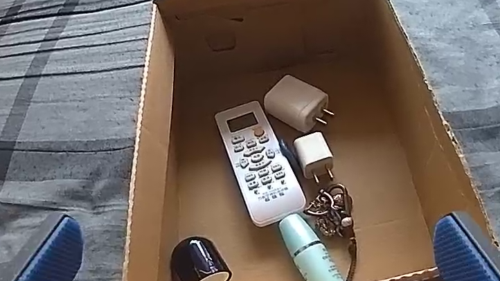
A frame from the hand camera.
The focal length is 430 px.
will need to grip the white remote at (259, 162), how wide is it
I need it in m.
About 0.046 meters
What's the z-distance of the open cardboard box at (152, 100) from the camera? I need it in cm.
About 33.0 centimeters
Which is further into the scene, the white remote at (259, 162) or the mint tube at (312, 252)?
The white remote
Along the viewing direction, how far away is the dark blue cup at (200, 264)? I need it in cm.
About 30.1 centimeters
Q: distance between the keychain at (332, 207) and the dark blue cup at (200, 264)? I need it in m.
About 0.117 meters
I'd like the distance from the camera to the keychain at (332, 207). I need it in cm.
About 34.1 centimeters
